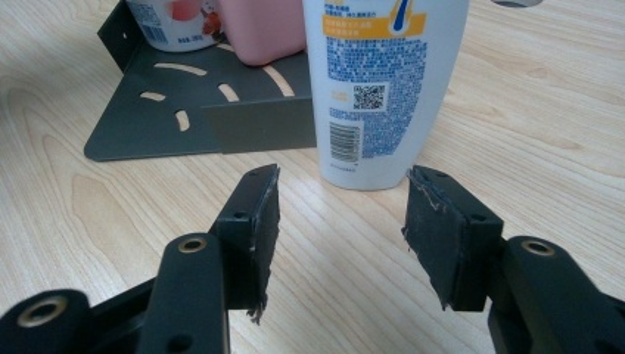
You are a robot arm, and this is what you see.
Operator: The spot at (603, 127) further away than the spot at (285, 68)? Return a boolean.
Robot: false
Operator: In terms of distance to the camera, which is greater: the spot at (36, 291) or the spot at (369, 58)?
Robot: spot at (36, 291)
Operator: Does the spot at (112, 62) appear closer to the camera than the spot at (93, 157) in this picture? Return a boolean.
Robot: false
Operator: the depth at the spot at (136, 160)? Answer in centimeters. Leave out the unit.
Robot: 21.6
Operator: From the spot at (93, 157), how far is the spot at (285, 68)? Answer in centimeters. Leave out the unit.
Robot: 15.6
